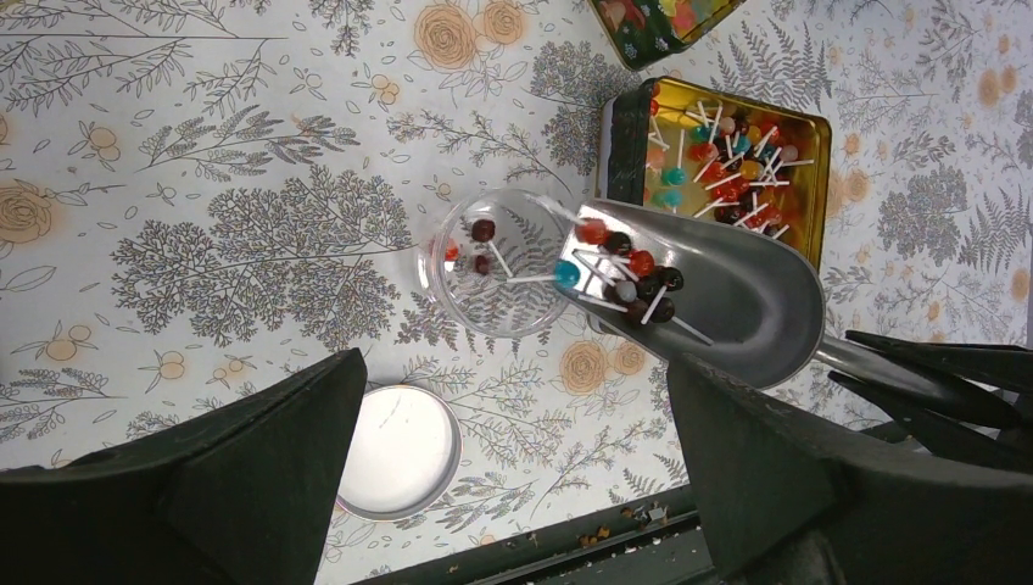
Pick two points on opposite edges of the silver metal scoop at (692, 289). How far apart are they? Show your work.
Actual span ≈ 7.4 cm
Endpoints: (671, 359), (713, 222)
Span in the image = √((713 - 671)² + (359 - 222)²) = 143 px
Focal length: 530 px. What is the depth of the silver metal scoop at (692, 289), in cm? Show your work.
Distance = focal length · actual span / span in the image = 530 · 7.4 / 143 = 27.4 cm
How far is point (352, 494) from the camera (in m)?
0.319
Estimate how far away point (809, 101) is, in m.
0.456
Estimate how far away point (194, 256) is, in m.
0.277
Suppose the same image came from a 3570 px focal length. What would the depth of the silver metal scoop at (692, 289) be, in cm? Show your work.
Distance = focal length · actual span / span in the image = 3570 · 7.4 / 143 = 184.7 cm
